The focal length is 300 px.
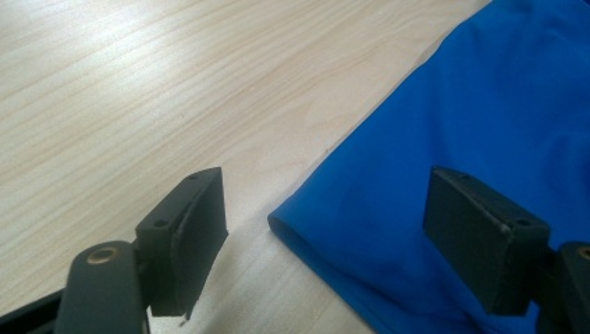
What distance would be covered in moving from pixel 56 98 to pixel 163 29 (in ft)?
0.235

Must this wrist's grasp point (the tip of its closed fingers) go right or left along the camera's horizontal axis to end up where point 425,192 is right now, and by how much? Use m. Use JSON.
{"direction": "right", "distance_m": 0.046}

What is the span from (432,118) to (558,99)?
0.277 feet

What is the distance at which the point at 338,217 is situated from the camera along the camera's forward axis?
4.40 inches

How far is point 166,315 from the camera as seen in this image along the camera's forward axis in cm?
6.9

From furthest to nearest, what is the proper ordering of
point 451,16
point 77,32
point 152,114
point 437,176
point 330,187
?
point 451,16 → point 77,32 → point 152,114 → point 330,187 → point 437,176

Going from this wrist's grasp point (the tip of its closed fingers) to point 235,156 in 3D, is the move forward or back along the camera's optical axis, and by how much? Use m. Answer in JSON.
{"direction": "forward", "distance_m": 0.030}

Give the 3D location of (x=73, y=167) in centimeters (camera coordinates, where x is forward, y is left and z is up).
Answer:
(13.2, 9.8, 0.0)

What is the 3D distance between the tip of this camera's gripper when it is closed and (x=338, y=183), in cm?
1.4

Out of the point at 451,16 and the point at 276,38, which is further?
the point at 451,16

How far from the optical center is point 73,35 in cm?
17.4

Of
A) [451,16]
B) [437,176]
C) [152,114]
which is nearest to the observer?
[437,176]

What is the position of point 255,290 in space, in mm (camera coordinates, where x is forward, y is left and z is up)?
(114, 15, -46)

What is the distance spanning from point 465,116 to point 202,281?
0.524ft

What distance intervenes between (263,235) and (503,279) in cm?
8.3

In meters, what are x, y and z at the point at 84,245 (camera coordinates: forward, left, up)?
(0.116, 0.082, -0.030)

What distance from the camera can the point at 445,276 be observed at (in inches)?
3.92

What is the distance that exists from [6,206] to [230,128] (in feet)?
0.315

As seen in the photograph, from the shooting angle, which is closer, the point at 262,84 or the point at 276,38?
the point at 262,84

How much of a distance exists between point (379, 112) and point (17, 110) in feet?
0.592

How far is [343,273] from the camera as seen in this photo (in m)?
0.105

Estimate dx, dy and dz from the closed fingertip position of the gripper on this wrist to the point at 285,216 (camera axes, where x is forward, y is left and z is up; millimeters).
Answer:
(7, 13, -12)

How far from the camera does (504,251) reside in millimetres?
66

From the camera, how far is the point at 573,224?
130 millimetres

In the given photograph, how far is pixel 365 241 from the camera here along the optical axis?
0.348 feet

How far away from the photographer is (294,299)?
0.114 meters

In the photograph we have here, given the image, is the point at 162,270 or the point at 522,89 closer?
the point at 162,270
